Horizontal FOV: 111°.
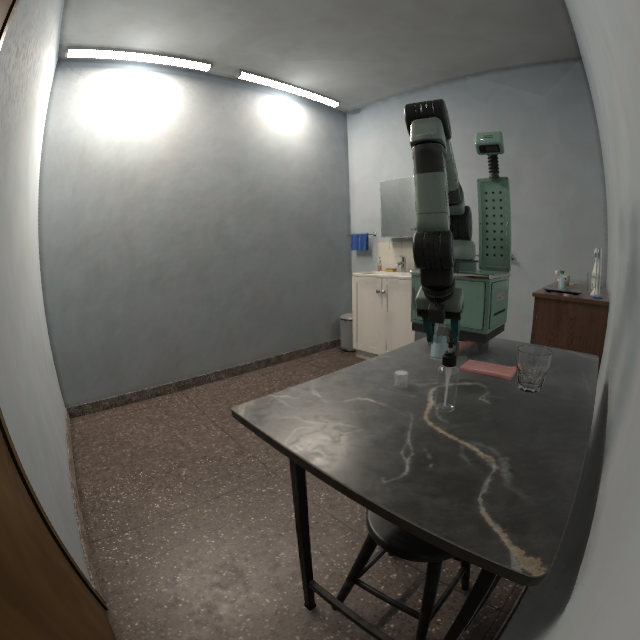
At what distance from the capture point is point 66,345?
1.84 m

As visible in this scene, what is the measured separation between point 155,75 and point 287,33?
3.575ft

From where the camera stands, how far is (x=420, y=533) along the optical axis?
0.31 metres

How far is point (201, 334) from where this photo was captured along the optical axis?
2.58 m

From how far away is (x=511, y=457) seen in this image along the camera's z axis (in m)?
0.41

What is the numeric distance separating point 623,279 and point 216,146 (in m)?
2.77

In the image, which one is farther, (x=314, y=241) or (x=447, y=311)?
(x=314, y=241)

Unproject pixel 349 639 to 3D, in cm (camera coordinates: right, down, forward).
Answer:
(8.6, 93.1, 64.0)

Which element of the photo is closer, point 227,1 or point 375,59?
point 227,1

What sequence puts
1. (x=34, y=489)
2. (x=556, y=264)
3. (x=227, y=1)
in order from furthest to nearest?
(x=556, y=264) → (x=227, y=1) → (x=34, y=489)

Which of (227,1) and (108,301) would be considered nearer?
(227,1)

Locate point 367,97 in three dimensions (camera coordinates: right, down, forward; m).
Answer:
(0.491, -2.301, 2.860)

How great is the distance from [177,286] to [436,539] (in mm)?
2476

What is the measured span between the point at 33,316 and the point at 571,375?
217.3 centimetres

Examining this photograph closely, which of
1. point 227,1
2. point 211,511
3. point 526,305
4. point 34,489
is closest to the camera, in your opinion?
point 34,489

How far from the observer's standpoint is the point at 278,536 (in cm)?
109.1

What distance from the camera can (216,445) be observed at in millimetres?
1741

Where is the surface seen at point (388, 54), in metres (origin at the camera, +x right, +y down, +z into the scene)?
(0.548, -2.125, 2.009)

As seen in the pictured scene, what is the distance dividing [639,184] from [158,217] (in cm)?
259.9

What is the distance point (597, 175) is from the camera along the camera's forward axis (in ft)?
5.41

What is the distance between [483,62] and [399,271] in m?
2.16

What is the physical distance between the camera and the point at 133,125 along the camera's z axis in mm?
1895

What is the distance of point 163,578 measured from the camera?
0.82 metres
